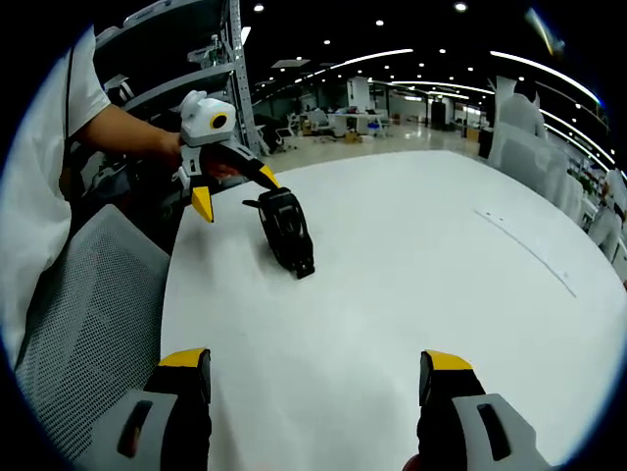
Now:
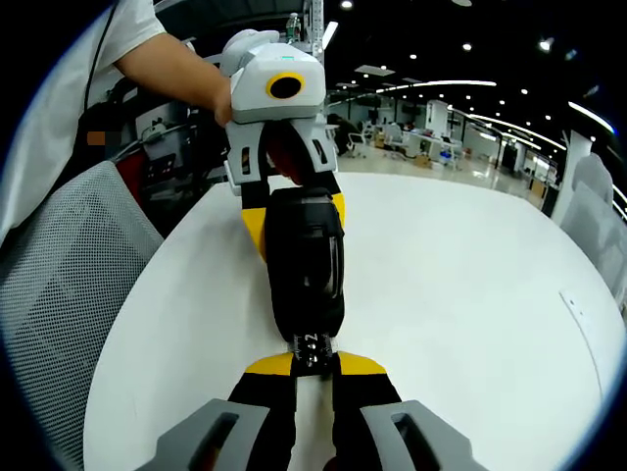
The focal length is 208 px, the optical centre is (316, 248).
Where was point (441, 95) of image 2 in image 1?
[359, 71]
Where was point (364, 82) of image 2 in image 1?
[282, 76]
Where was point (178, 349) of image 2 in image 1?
[225, 304]
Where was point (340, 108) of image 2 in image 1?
[262, 106]
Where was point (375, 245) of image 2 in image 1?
[323, 211]
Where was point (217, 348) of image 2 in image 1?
[251, 291]
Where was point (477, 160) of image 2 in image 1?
[406, 123]
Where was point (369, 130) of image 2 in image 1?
[295, 121]
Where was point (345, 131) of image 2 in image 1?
[272, 129]
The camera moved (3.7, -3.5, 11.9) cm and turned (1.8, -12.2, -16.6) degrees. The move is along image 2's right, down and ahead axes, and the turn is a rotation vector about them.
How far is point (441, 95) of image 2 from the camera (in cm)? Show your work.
Same point in image 1: (359, 71)
Lens distortion: too large to triangulate
Depth by eye ≈ 376.5 cm
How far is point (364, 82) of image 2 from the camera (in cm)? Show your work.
Same point in image 1: (282, 76)
Lens distortion: too large to triangulate
Depth by eye ≈ 429.4 cm
